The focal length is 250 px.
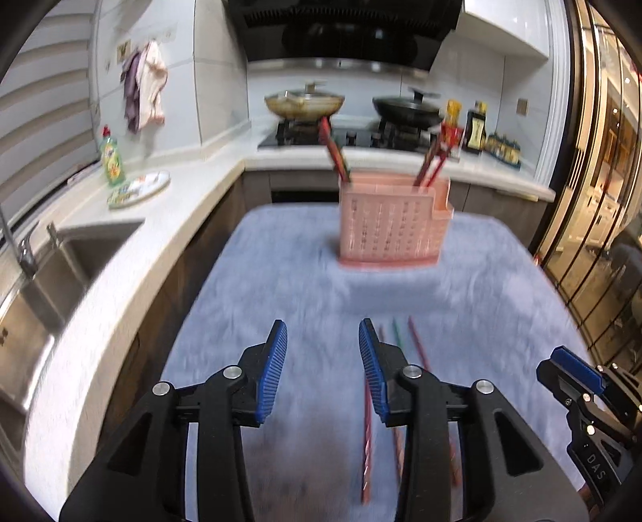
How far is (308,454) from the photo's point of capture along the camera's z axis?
193mm

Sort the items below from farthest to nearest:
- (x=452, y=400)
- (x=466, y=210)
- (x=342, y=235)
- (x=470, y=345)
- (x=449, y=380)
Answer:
(x=466, y=210) → (x=342, y=235) → (x=470, y=345) → (x=449, y=380) → (x=452, y=400)

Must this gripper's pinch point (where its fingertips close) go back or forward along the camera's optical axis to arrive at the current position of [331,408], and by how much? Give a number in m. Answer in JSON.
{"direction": "forward", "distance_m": 0.104}

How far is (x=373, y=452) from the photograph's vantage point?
192 millimetres

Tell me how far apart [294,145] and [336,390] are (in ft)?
2.570

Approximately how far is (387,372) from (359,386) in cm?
20.6

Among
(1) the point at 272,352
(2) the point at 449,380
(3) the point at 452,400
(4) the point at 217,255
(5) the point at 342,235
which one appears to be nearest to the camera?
(3) the point at 452,400

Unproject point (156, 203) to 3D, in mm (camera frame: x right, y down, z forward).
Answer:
(-383, -131, 467)

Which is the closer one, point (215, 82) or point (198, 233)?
point (198, 233)

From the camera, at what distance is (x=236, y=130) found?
3.047ft

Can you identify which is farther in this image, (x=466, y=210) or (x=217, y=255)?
(x=466, y=210)

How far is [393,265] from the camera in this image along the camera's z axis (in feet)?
1.337

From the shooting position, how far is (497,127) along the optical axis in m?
1.053

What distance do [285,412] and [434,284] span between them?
11.65 inches

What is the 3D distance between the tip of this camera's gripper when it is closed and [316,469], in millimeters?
179

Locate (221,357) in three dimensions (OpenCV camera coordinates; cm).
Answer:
(-12.8, 12.4, 27.9)

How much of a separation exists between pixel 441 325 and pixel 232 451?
33.4 cm

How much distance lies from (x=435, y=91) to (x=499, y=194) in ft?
2.262

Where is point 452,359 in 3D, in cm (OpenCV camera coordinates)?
(17.0, 12.9, 27.0)

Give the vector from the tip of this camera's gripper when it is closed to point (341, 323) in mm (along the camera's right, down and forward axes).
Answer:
(27, 51, 195)

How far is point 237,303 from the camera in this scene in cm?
35.0

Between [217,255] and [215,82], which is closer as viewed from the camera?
[217,255]

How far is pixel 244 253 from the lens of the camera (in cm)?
44.3

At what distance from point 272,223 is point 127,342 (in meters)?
0.373

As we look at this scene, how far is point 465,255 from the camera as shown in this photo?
43.3 centimetres

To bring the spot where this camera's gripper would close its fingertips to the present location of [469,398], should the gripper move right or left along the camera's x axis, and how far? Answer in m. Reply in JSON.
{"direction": "right", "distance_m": 0.050}

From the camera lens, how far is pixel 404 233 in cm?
36.5
